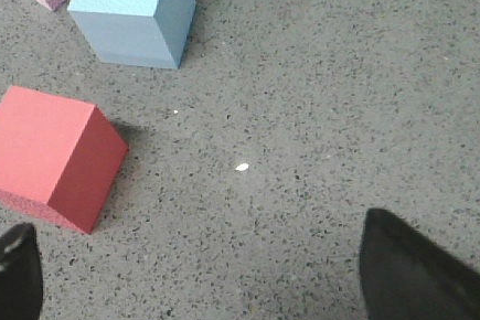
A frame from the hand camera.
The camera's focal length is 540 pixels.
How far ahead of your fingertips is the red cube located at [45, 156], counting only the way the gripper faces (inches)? 6.8 inches
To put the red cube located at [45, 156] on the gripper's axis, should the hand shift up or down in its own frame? down
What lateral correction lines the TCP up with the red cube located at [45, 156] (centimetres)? left: 8.7 centimetres
